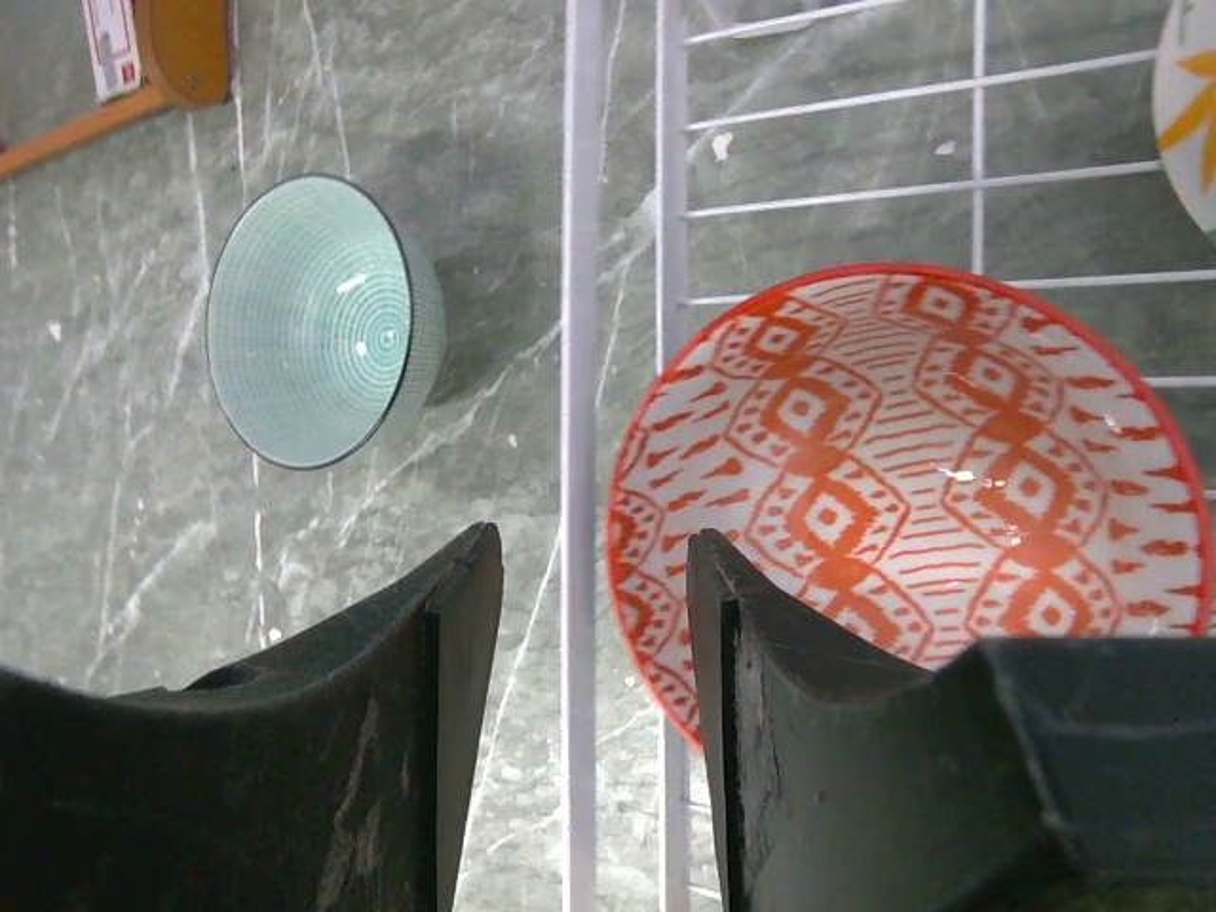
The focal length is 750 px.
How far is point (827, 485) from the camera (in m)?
0.190
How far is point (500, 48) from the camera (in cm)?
31.3
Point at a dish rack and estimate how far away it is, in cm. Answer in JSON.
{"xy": [576, 580], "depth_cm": 17.9}
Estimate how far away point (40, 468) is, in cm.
47.6
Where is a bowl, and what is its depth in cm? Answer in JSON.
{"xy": [922, 447], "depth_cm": 18.1}
